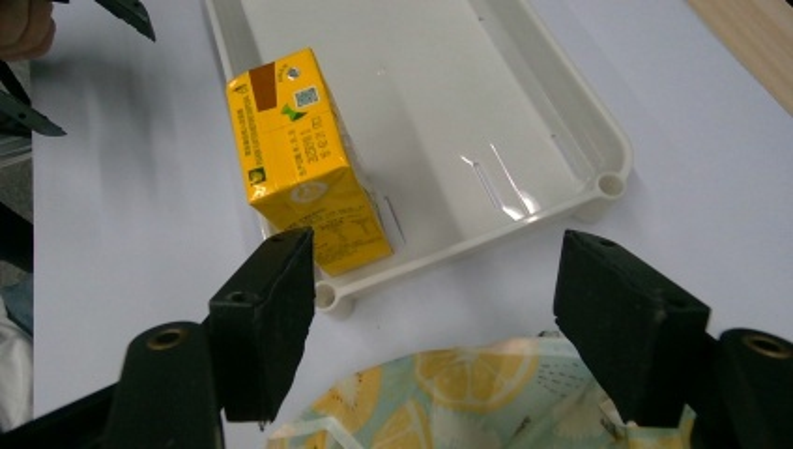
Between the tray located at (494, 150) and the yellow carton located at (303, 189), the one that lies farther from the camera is the tray.
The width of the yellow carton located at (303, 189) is 0.04 metres.
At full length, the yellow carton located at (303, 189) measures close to 0.11 metres.
